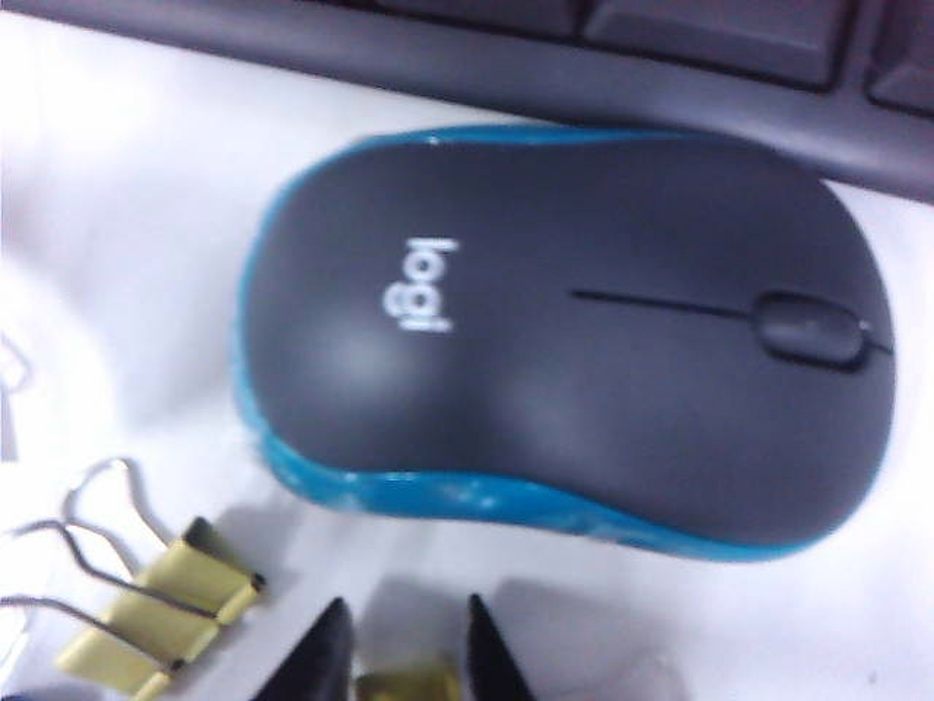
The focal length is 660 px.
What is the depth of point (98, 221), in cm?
12.1
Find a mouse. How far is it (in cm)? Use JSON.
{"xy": [607, 335], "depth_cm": 7.6}
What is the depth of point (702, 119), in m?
0.099
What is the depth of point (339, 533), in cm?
10.9
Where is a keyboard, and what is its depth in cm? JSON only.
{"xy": [825, 81], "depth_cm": 9.7}
